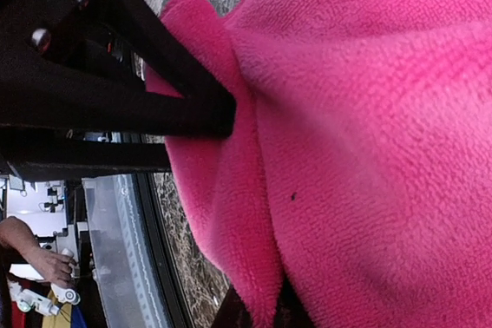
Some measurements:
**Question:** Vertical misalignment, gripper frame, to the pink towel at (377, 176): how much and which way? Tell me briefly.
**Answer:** Estimate: 5.2 cm up.

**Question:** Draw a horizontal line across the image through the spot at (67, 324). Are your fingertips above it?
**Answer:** Yes.

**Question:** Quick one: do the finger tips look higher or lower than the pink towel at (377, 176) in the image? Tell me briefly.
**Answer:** In the image, the finger tips appear lower than the pink towel at (377, 176).

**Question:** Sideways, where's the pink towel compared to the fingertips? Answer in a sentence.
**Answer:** That's 2.6 cm right.

